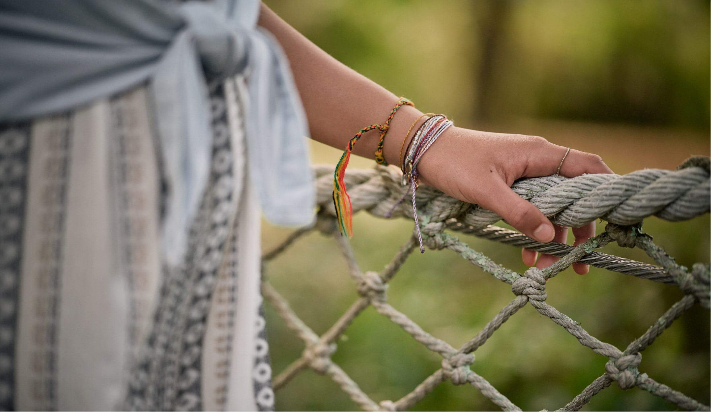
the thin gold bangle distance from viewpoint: 509 millimeters
